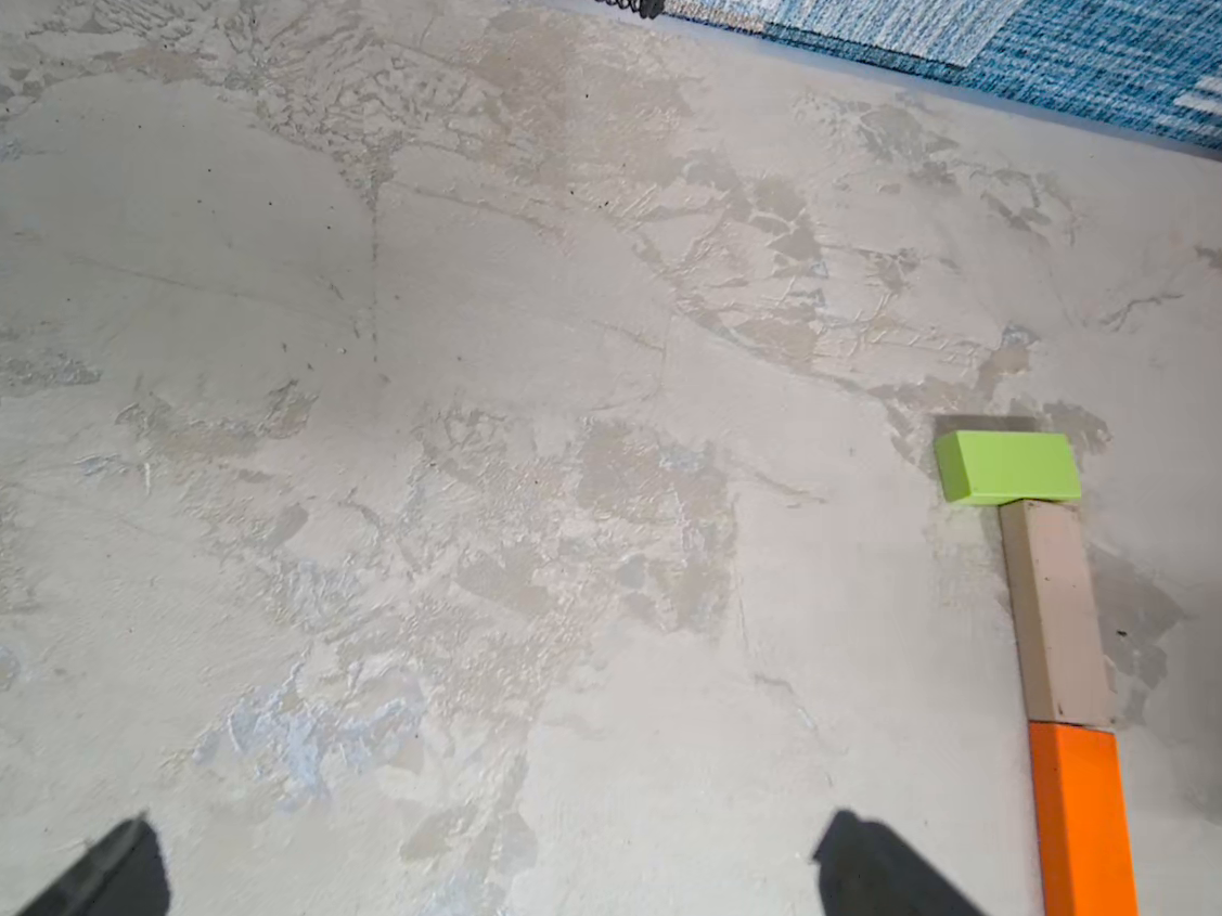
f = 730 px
| the tan block @ (1068, 692)_width | 3.5 centimetres |
